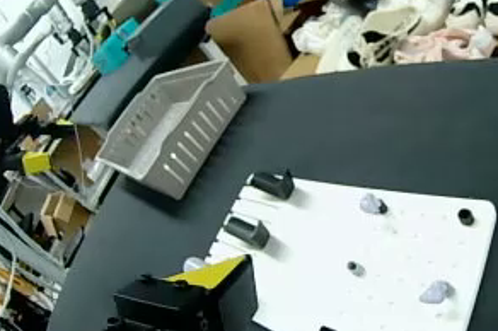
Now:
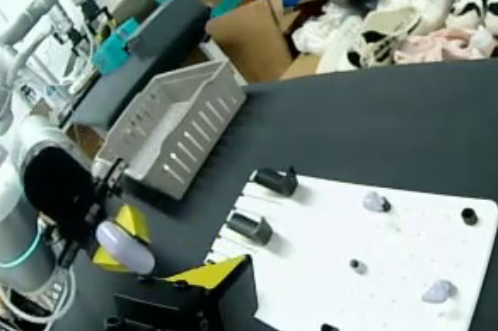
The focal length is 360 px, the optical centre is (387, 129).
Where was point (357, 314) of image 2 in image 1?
[355, 316]
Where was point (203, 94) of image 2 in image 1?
[203, 94]
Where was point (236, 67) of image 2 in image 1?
[236, 67]
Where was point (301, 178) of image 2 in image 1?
[297, 181]
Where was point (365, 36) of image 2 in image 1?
[365, 36]
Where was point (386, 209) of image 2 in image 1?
[382, 211]
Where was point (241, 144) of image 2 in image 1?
[240, 144]
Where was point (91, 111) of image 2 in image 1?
[91, 111]
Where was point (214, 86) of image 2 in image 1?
[213, 86]
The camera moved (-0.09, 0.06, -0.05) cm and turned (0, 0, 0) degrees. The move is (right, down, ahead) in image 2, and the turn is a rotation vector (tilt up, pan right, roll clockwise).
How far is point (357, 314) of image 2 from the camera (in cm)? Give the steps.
Same point in image 1: (355, 316)
Lens distortion: too large to triangulate
Estimated depth: about 25.8 cm
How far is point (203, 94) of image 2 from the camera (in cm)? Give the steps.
Same point in image 1: (203, 94)
Lens distortion: too large to triangulate
Estimated depth: about 50.9 cm
